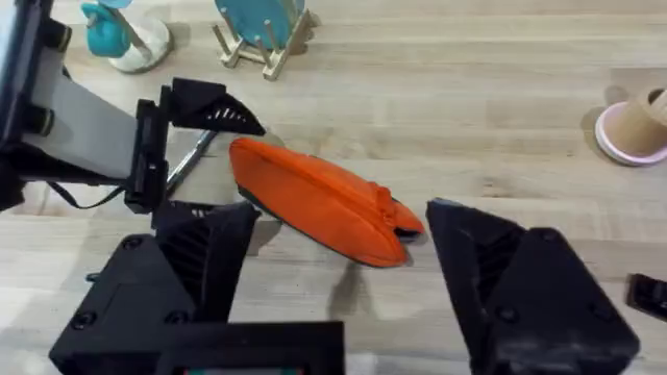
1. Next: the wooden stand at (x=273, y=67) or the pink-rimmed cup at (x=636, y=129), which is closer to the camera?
the pink-rimmed cup
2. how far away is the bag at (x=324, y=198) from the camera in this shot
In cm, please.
approximately 38 centimetres
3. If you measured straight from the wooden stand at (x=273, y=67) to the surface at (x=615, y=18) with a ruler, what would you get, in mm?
approximately 471 millimetres
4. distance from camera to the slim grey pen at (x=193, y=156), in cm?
approximately 50 centimetres
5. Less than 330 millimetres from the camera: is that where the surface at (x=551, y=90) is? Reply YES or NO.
NO
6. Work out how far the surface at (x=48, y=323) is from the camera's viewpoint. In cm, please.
approximately 45 centimetres
